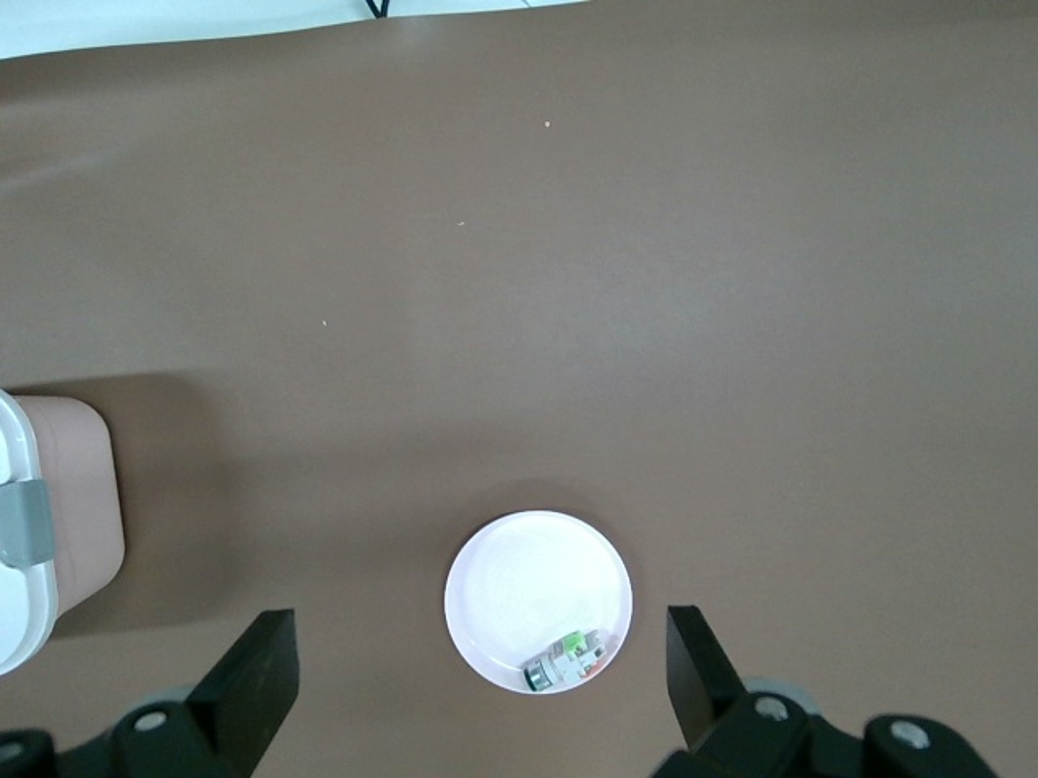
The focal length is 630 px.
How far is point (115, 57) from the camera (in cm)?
61.3
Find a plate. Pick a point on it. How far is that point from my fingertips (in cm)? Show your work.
Where the fingertips would meet: pixel (481, 619), depth ≈ 16.4 cm
Plate: pixel (539, 576), depth ≈ 62.2 cm
Forward = object depth - fingertip depth = 62.2 - 16.4 = 45.8 cm
Right of the fingertips ≈ 2.7 cm
Down from the fingertips ≈ 12.3 cm
Distance = √(forward² + right² + down²) = √(45.8² + 2.7² + 12.3²) = 47.5 cm
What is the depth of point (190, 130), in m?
0.62
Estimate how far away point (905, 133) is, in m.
0.61
